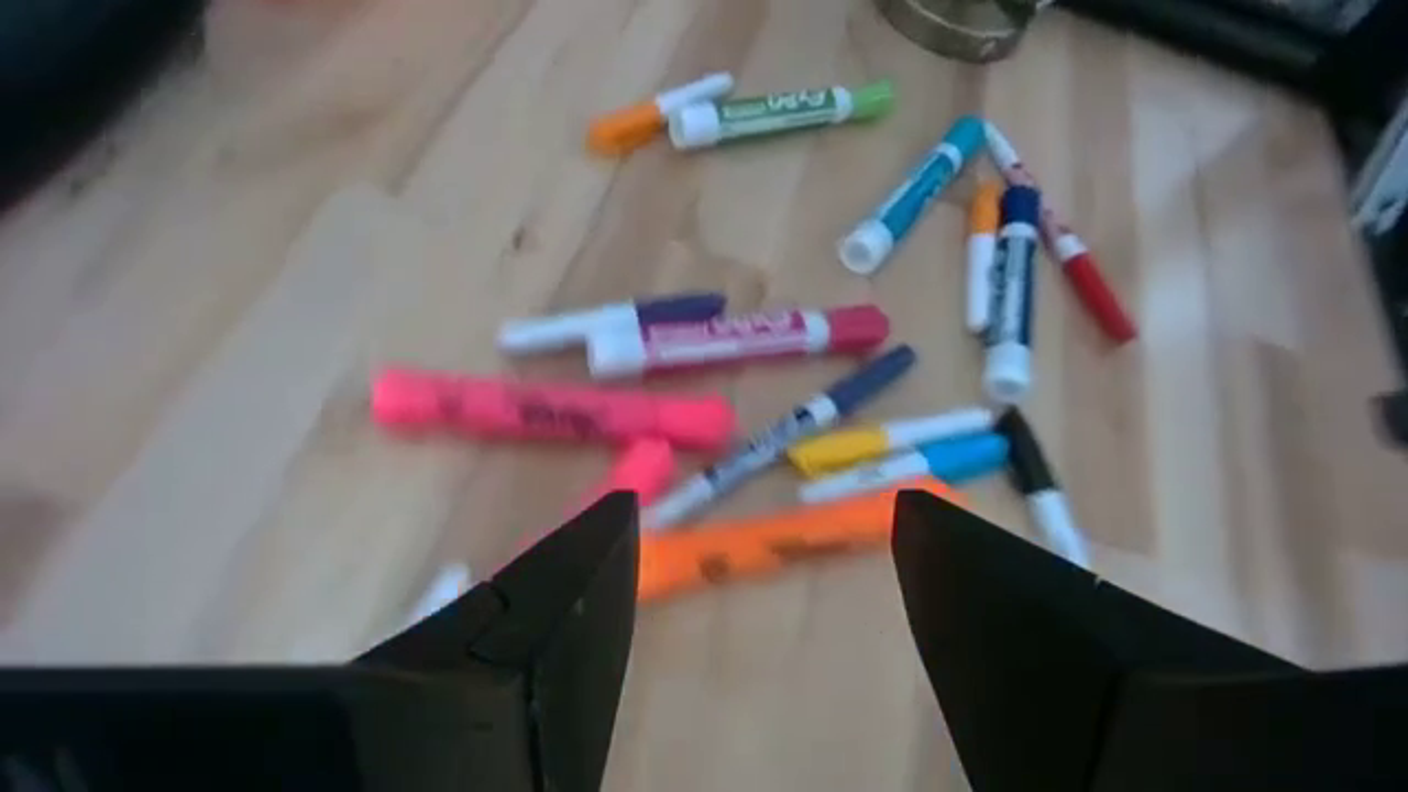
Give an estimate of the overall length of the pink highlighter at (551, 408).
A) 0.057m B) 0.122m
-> B
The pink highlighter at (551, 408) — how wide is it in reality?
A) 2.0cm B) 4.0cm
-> A
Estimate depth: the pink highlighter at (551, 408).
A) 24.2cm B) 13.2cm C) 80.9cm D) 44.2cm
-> A
